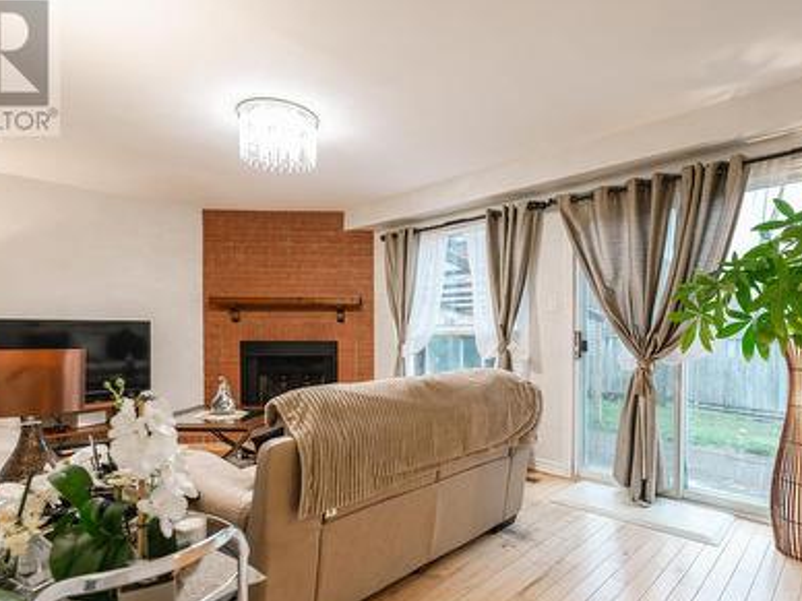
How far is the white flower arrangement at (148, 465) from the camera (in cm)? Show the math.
Endpoints: (127, 396), (170, 535)
Actual size ~ 28.2 cm
Size in pixels = sqrt((170 - 127)**2 + (535 - 396)**2) = 145 px
Focal length ~ 460 px
Depth = focal length * actual size / size in pixels = 460 * 28.2 / 145 = 89.5 cm
